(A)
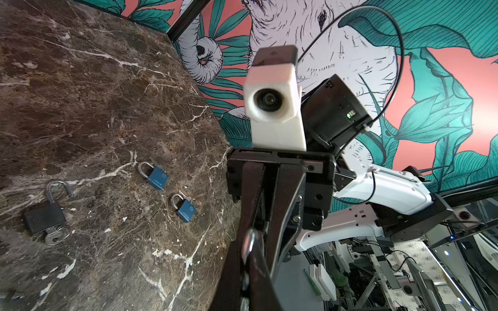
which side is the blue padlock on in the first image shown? left
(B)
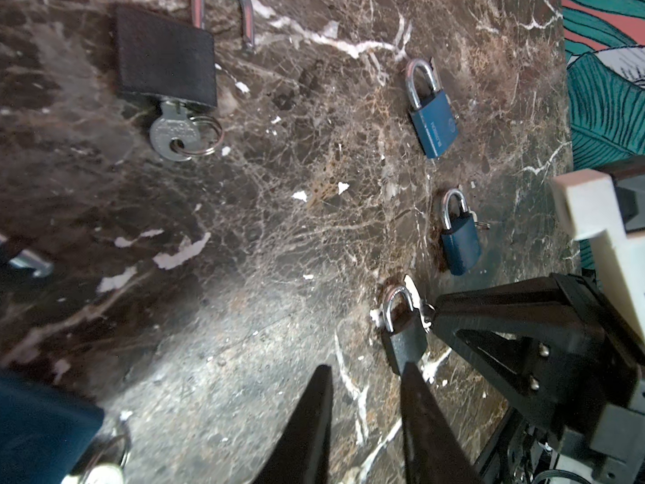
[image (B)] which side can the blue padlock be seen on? right
